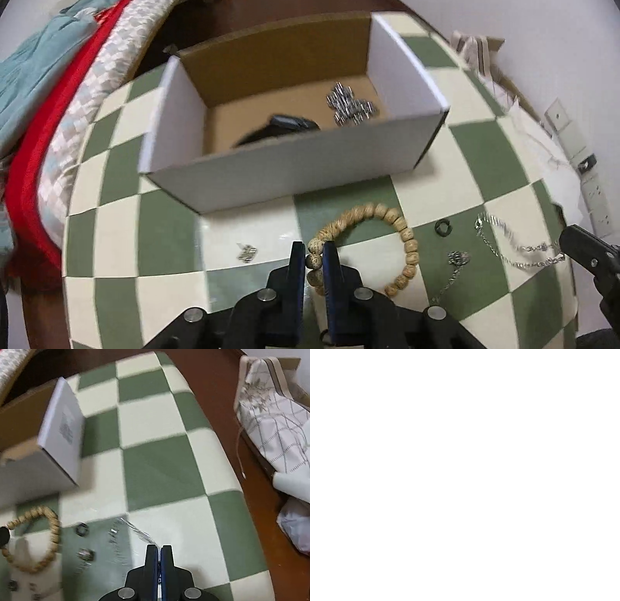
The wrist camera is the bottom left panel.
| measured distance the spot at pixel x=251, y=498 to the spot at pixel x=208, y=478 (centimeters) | 52 |
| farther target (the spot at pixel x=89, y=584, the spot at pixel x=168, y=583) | spot at pixel x=89, y=584 |
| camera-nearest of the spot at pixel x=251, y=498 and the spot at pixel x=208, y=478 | spot at pixel x=208, y=478 |
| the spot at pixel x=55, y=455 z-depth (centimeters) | 18 |
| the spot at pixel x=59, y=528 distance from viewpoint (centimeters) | 20 |
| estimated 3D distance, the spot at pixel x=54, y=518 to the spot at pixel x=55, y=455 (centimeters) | 7 |
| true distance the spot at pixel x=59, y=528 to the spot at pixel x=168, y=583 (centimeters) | 16 |
